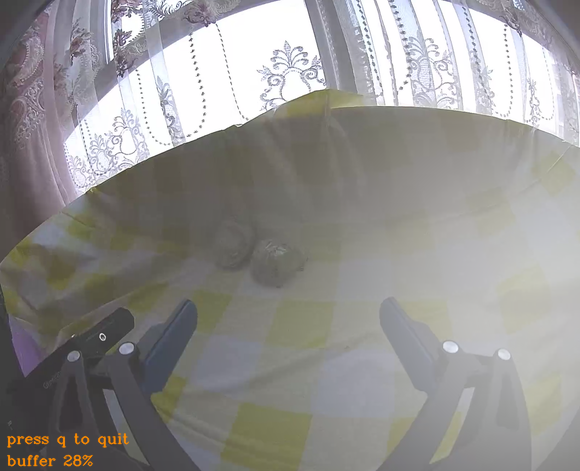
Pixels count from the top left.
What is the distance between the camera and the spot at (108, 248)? 12.0 in
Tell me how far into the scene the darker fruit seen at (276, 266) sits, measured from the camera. 9.2 in
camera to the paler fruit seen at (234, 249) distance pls 11.0 in
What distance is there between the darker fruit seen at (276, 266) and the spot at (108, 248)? 12.6 in
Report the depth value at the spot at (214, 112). 11.8 in
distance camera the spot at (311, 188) 11.0 in
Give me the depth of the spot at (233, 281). 10.4 in
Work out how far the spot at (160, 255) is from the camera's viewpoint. 12.1 in
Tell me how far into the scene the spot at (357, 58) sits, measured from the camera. 10.1 in
